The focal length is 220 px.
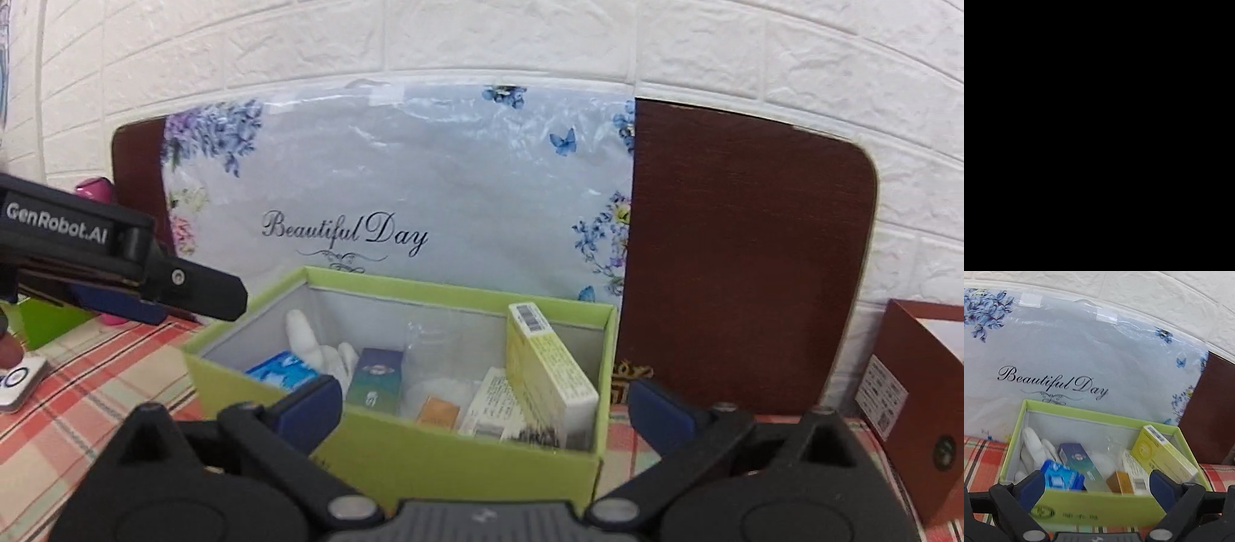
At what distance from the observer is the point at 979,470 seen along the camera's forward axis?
28.8 centimetres

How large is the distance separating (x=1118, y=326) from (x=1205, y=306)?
168mm

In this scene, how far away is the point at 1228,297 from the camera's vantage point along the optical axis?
29.9cm

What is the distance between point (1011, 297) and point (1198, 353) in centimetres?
30.1

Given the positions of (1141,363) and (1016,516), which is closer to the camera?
(1016,516)

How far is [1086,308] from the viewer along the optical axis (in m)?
0.277

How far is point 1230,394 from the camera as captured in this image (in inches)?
15.00

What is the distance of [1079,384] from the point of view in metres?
0.329

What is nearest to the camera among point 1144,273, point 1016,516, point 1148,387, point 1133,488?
point 1016,516

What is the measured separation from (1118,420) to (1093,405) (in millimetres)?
50

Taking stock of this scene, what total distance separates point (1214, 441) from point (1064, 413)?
13.53 inches

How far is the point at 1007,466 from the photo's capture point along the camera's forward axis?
0.216 m

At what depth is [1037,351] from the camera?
0.291 metres

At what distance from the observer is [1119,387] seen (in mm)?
342

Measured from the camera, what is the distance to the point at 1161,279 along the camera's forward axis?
28.0cm

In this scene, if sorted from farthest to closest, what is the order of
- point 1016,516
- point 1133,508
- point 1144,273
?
point 1144,273 > point 1133,508 > point 1016,516

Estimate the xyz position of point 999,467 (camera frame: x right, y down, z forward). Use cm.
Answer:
(-16.0, 9.6, 30.8)

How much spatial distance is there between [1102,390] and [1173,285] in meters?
0.209

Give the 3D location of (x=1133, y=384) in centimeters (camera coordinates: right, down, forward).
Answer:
(5.5, -3.5, 34.2)

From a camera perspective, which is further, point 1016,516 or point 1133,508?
point 1133,508

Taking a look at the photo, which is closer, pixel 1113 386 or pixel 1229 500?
pixel 1229 500

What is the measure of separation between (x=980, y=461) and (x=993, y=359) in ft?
0.542

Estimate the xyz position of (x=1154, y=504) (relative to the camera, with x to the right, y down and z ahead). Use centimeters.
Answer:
(6.9, 12.1, 24.2)
